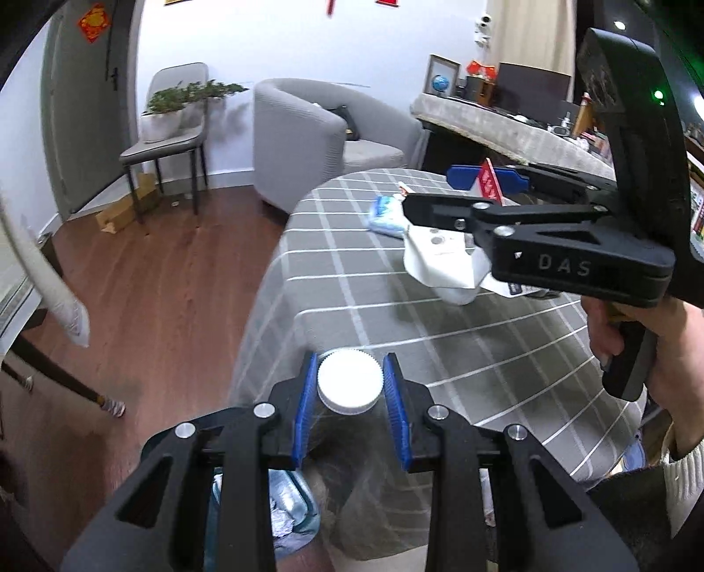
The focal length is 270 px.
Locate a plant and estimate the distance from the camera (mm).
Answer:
(167, 102), 724 mm

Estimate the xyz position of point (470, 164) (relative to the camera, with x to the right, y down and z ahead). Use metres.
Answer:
(0.799, -0.846, 1.529)

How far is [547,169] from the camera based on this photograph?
0.134m

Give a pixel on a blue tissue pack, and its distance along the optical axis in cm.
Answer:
(385, 215), 24.7 cm

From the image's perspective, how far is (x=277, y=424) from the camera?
74 mm

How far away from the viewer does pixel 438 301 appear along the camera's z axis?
0.640 ft

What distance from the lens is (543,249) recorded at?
74mm

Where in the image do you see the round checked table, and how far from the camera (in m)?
(506, 348), 0.170 m

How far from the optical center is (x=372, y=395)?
0.109 m

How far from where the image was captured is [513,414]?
13.0cm

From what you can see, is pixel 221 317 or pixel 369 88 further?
pixel 369 88

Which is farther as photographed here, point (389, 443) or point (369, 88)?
point (369, 88)

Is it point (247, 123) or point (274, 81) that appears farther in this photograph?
point (247, 123)

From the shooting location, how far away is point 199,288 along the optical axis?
86.0 centimetres

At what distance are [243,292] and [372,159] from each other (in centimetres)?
72.2

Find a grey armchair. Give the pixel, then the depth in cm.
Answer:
(317, 136), 77.9 cm

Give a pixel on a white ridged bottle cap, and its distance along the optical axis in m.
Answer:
[350,382], 0.112 m

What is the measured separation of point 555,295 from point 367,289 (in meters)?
0.207

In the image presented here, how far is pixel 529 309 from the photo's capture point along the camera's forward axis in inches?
8.09

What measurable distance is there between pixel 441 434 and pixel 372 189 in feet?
1.038

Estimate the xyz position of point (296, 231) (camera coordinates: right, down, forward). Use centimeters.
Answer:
(-4.8, -5.4, 23.7)

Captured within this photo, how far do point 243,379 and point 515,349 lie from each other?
28.6 cm
